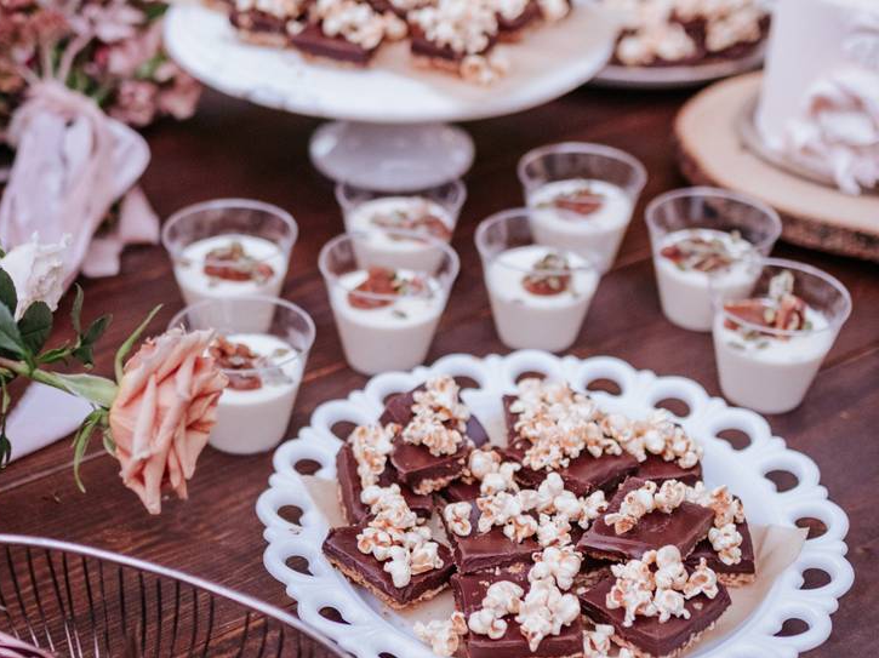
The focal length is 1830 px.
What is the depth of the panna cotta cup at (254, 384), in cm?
94.1
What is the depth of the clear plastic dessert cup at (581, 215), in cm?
109.2
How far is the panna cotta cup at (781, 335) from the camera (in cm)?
96.1
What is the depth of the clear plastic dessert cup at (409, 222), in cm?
107.8
